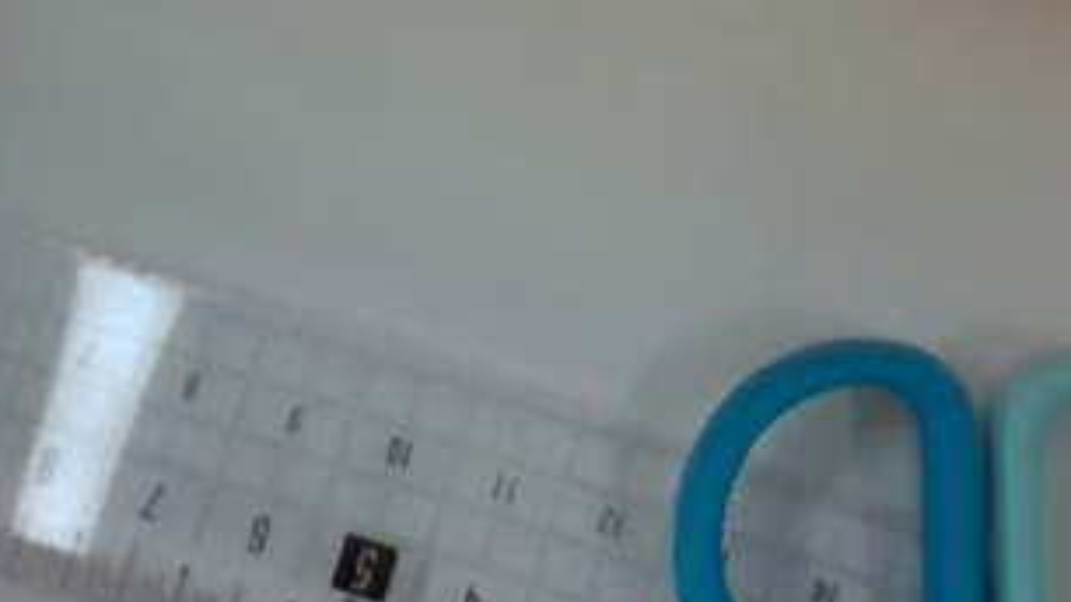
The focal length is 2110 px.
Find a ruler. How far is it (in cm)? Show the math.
Location: (418, 533)
Opposite edges: (68, 601), (174, 279)
Size in the image = sqrt((174 - 68)^2 + (601 - 279)^2) = 339 px
True size ≈ 3.0 cm
Depth = focal length * true size / size in the image = 2110 * 3.0 / 339 = 18.7 cm
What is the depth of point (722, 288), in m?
0.192
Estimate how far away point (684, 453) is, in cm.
18.8
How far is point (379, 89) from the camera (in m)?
0.198
